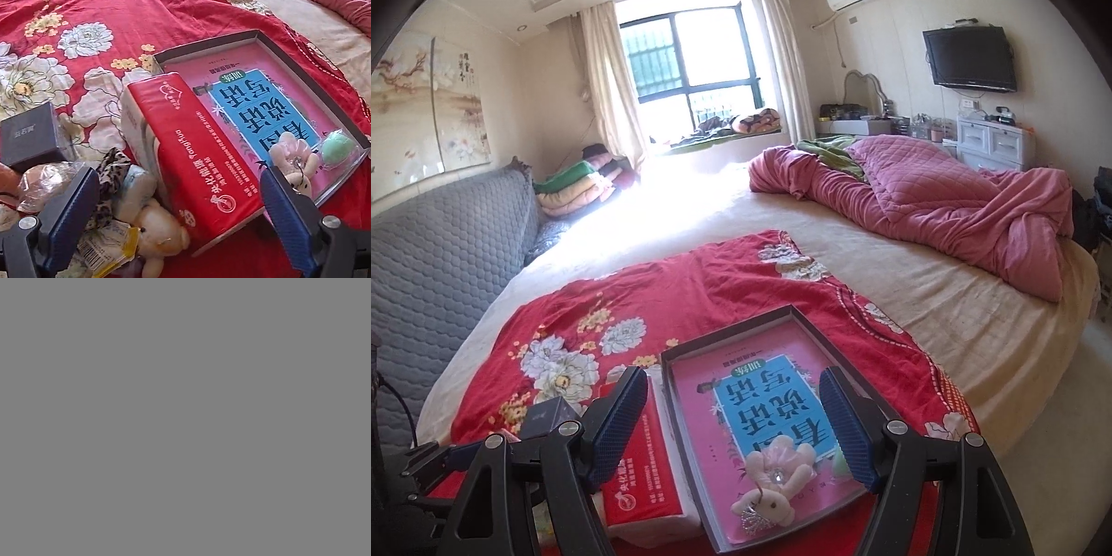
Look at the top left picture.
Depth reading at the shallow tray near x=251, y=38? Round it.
47 cm.
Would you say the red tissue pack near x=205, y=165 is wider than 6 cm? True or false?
true
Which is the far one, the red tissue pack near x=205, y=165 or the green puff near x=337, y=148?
The green puff is the farther one.
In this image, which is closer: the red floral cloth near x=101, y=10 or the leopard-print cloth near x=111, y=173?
The leopard-print cloth is nearer the lens.
